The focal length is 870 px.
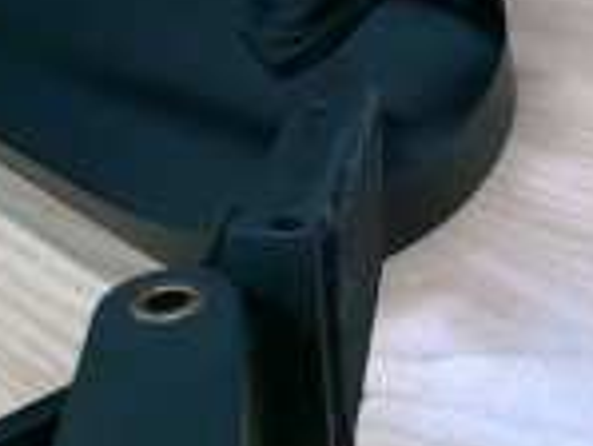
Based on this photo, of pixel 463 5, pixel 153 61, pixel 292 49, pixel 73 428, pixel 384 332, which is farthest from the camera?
pixel 153 61

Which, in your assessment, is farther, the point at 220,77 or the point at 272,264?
the point at 220,77

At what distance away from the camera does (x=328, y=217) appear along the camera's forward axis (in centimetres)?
7.8

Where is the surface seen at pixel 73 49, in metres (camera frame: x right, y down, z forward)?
(-0.091, -0.073, 0.381)

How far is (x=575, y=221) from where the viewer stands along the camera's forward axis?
0.26m

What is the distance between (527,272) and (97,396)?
7.93 inches

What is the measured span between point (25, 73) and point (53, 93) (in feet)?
0.08

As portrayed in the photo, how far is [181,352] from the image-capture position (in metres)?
0.07

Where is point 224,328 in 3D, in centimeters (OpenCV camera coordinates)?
(-0.5, 0.8, 7.0)

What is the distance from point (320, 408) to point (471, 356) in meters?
0.17

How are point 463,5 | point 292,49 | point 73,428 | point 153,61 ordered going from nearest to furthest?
point 73,428
point 292,49
point 463,5
point 153,61

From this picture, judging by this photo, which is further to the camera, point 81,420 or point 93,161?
point 93,161

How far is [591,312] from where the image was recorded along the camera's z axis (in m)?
0.23

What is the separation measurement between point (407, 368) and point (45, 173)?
0.445ft

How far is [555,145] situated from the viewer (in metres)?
0.28

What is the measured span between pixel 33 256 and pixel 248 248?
0.25 meters

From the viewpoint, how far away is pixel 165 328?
0.234 ft

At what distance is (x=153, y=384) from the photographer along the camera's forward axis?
0.07 metres

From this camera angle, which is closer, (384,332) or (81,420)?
(81,420)

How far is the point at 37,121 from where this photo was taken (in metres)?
0.36

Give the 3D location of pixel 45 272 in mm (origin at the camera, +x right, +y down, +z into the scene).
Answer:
(-79, 15, 307)

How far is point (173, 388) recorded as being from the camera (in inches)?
2.55
